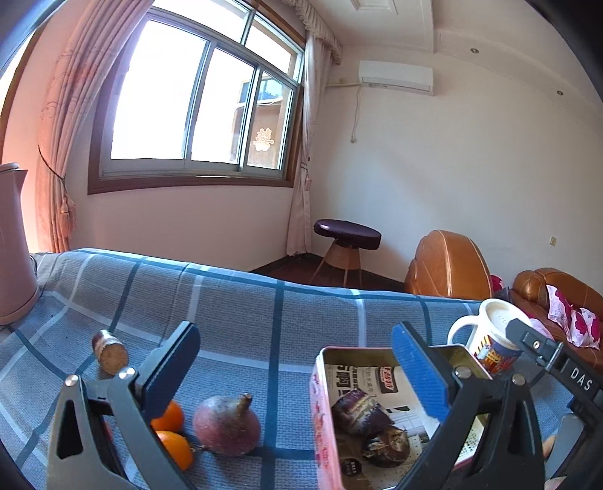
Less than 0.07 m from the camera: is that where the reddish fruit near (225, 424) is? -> No
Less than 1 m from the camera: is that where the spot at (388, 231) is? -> No
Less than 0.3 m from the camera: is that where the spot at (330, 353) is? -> Yes
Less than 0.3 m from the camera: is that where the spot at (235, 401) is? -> Yes
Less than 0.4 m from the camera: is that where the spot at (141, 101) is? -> No
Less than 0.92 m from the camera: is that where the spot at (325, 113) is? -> No
